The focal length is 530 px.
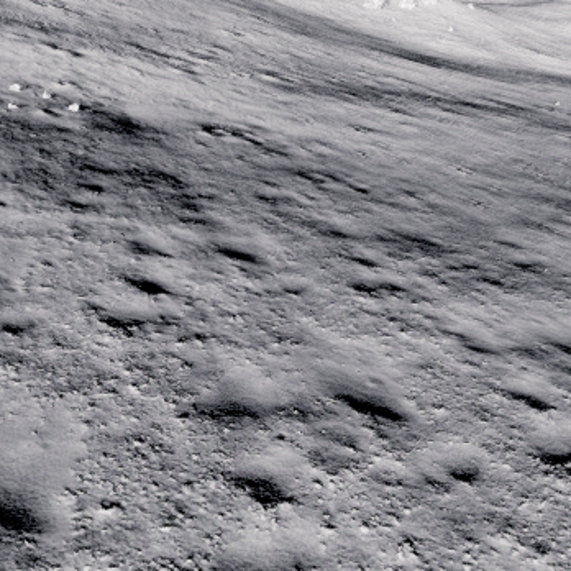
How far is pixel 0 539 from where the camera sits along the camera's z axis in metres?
4.34

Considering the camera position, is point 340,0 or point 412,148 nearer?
point 412,148

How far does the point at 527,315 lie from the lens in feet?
30.1

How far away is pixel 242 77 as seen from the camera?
24519mm

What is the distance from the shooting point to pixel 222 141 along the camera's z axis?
1567 cm

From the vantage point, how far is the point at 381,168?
1579 cm

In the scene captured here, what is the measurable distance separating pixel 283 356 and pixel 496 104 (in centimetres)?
2795

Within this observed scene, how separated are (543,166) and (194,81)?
14.0 meters

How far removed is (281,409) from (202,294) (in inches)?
108

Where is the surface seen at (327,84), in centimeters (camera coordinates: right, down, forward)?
(207, -964, 2651)

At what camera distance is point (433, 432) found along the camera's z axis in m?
6.22

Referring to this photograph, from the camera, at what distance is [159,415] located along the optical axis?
5.85 metres

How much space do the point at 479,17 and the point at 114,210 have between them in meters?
78.0

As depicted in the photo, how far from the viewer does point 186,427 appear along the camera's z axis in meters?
5.75

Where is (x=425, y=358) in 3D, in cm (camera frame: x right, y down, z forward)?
(206, 109, 757)

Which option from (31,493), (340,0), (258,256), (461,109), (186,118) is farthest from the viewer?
(340,0)

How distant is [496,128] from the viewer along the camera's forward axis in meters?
23.7

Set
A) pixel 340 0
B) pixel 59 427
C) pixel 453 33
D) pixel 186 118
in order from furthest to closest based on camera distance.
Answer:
pixel 340 0
pixel 453 33
pixel 186 118
pixel 59 427

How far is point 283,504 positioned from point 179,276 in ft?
15.1

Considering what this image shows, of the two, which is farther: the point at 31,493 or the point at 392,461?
the point at 392,461

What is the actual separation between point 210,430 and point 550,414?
14.9 ft

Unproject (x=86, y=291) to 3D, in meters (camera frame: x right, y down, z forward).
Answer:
(-2.93, 0.12, 7.87)
